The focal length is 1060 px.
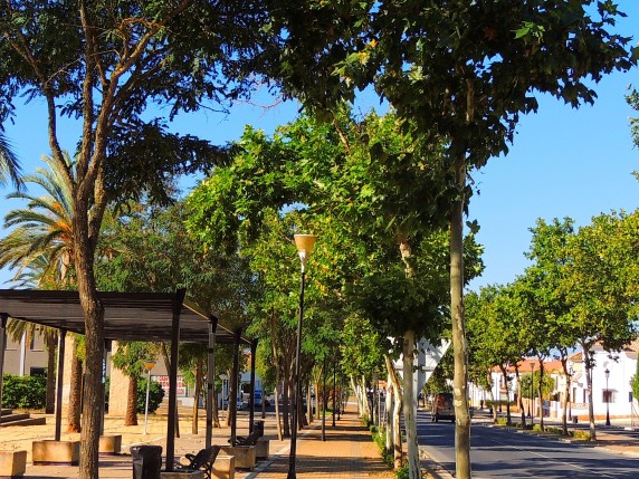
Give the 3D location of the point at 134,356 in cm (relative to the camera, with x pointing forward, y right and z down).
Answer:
(4293, -740, 469)

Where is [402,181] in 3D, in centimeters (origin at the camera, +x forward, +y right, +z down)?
(1081, 85, -59)

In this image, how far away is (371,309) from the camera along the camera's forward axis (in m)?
19.0

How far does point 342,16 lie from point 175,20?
2.52 m

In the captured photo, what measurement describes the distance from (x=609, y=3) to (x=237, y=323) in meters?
32.5

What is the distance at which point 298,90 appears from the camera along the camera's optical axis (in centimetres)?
1196

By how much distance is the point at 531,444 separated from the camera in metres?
47.9

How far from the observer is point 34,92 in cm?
1373

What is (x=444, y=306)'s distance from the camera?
19.8m

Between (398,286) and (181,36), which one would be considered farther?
(398,286)

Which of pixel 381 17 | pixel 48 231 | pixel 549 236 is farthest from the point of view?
pixel 549 236

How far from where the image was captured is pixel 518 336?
6031 centimetres

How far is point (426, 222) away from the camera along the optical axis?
10827mm

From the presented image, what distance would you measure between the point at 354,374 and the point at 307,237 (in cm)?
3146

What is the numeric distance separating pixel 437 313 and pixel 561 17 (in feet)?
34.3

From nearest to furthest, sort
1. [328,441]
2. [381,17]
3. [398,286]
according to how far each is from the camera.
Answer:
1. [381,17]
2. [398,286]
3. [328,441]

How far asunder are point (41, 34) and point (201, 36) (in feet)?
6.34

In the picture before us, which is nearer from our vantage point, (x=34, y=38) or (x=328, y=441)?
(x=34, y=38)

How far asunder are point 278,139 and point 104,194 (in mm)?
6287

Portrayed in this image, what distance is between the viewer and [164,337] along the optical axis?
27545mm

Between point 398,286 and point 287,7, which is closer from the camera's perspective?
point 287,7

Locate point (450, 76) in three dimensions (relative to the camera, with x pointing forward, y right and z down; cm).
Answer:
(1044, 130, -162)

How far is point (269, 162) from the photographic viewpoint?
20.0m
